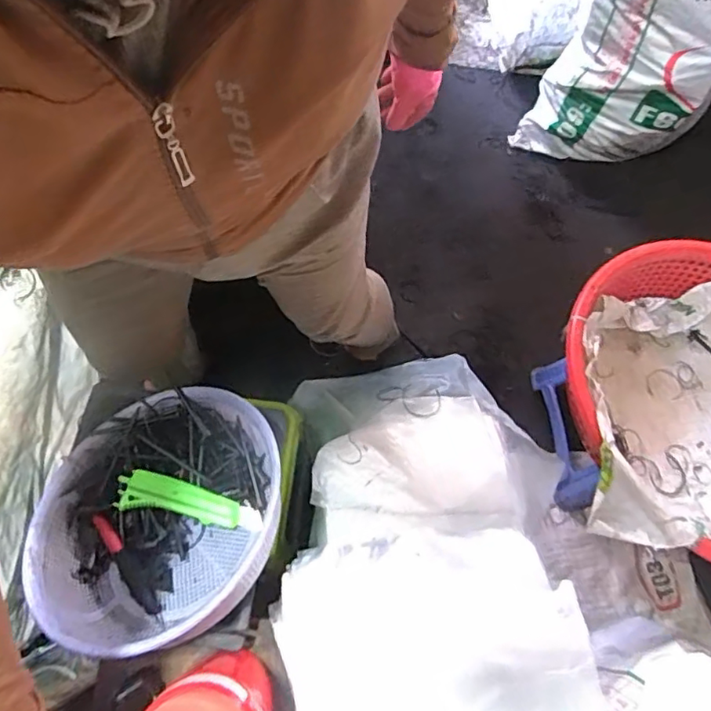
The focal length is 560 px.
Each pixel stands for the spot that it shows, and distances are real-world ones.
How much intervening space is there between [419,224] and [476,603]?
976 millimetres

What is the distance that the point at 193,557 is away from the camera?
656 mm

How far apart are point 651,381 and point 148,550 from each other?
0.837 metres

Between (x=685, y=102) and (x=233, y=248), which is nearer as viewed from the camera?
(x=233, y=248)

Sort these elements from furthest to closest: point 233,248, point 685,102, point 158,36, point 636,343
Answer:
point 685,102
point 636,343
point 233,248
point 158,36

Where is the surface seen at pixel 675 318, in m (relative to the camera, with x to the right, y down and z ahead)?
(0.585, -0.078, 1.029)

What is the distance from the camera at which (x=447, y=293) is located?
1.358 m

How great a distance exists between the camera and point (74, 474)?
0.680 metres

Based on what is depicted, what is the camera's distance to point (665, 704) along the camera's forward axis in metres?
0.718

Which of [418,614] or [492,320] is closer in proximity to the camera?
[418,614]

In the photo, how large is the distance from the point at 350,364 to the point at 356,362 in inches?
0.55

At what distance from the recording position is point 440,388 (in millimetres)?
999

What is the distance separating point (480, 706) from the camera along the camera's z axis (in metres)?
0.602

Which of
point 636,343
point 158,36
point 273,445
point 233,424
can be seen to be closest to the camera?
point 158,36

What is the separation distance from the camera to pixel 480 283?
1353 millimetres

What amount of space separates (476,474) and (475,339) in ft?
1.463

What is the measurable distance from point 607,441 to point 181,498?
1.844ft

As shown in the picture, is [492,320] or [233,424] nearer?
[233,424]

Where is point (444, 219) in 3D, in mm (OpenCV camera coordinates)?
(232, -366, 1422)

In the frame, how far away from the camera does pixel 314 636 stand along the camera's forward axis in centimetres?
66.0

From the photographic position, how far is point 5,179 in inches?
8.07

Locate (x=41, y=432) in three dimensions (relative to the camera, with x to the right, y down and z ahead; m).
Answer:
(-0.482, 0.106, 0.905)

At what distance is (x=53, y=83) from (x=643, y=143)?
1.473 m
